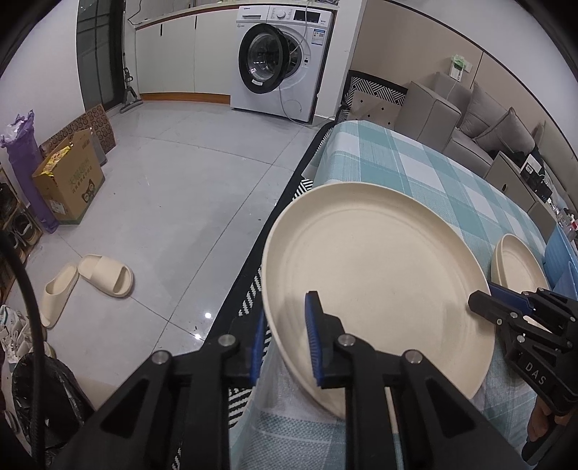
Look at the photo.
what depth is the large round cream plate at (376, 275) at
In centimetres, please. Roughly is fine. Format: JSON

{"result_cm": 16}

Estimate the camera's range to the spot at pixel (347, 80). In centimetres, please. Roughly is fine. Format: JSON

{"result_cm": 146}

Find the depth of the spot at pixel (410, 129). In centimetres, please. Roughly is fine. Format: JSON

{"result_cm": 117}

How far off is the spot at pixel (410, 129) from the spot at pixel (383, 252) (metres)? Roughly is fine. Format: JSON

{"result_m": 1.44}

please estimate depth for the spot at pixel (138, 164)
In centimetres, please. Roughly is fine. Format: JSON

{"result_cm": 92}

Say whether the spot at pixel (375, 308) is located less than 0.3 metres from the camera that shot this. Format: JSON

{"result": true}

